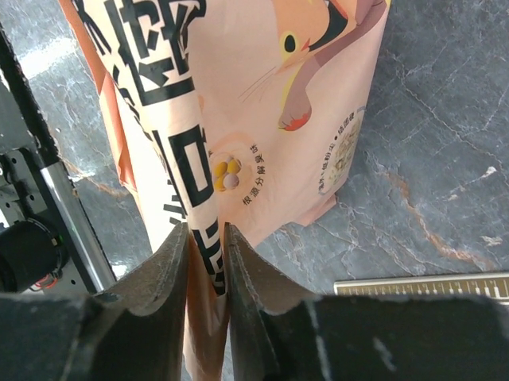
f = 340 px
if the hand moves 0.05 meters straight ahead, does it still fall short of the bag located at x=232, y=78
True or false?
False.
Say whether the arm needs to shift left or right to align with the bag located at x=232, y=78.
Relative to the end effector, the bag located at x=232, y=78 falls on the right.
